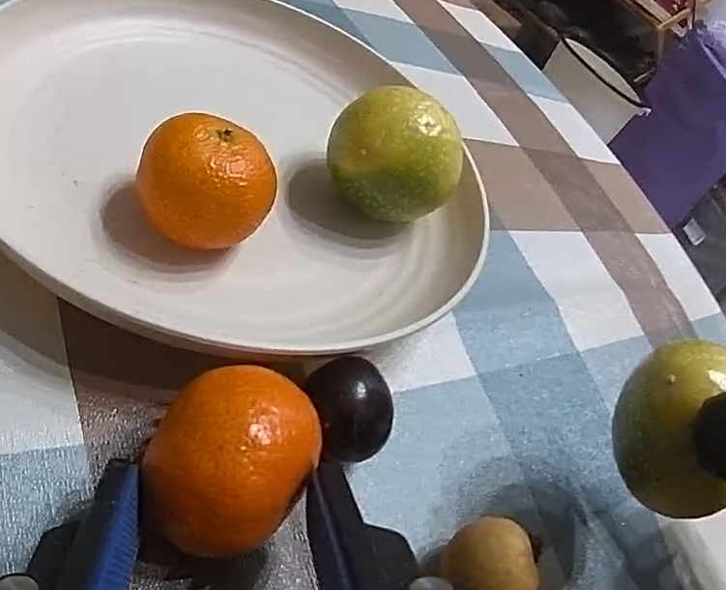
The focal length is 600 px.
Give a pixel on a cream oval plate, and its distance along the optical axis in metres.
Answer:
(47, 105), 0.181 metres

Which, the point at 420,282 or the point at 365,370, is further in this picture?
the point at 420,282

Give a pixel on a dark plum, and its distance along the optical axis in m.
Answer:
[349, 407], 0.144 m

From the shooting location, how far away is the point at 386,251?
8.42 inches

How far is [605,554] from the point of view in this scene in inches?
7.33

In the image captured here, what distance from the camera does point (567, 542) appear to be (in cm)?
18.1

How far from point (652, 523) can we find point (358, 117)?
0.19 m

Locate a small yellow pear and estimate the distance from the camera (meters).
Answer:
[492, 565], 0.135 meters

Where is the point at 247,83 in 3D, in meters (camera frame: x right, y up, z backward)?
(-0.046, 0.091, -0.240)

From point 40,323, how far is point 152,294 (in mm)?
33

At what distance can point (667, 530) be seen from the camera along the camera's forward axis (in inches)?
8.27

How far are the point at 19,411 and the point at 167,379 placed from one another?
0.132 feet

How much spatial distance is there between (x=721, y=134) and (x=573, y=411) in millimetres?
1280

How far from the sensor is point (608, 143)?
1.31 meters

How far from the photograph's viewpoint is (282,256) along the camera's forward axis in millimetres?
191

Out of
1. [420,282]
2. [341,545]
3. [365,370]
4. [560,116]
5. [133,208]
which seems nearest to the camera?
[341,545]

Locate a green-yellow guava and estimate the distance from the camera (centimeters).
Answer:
[395,154], 18.9 centimeters

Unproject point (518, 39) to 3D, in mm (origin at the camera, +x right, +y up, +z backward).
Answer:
(468, 709, -1536)

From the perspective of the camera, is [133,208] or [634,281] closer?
[133,208]

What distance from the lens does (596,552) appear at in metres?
0.18

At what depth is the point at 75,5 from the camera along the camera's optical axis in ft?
0.66
